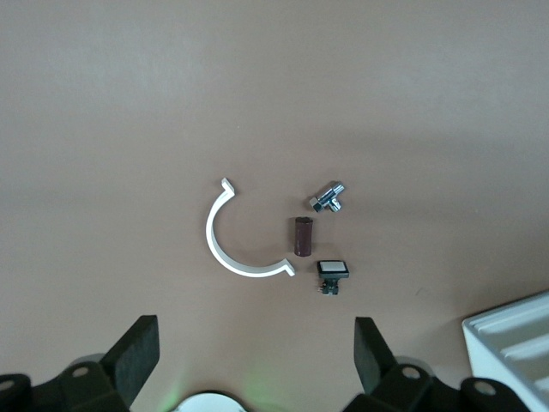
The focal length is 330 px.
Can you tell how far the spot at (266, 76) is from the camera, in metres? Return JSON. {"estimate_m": 0.49}
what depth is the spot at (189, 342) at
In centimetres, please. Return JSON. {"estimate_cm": 63}
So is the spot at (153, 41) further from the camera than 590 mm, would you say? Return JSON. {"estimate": false}
